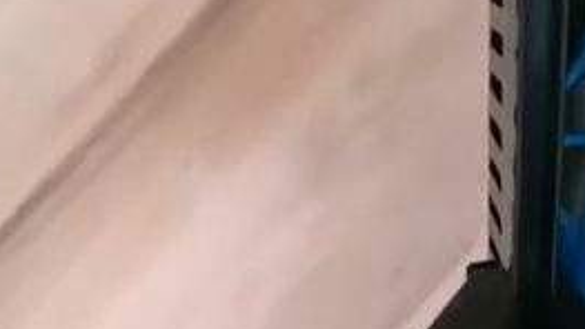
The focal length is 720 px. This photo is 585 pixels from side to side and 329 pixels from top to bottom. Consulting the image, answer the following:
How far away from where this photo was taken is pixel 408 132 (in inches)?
10.87

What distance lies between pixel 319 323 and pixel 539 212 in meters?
0.22

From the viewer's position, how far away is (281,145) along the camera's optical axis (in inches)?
10.79

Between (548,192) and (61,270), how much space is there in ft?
0.75

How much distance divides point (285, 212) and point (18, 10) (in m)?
0.11

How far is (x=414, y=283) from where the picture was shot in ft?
0.94

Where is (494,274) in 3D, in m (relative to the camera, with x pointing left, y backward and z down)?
(-0.029, -0.099, 0.016)

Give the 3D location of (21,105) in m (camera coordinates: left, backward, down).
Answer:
(0.088, -0.266, -0.020)

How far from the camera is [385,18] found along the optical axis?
0.27 meters

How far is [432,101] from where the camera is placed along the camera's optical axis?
0.27 m

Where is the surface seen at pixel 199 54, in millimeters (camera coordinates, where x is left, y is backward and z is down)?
(31, -266, -39)

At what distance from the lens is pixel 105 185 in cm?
27.3

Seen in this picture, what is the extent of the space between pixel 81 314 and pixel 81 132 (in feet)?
0.22

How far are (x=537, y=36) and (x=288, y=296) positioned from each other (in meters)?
0.22

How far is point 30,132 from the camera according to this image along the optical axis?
0.27 meters

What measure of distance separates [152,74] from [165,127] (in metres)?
0.02

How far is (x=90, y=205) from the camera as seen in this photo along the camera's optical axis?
274mm

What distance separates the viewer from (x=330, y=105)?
27.3cm
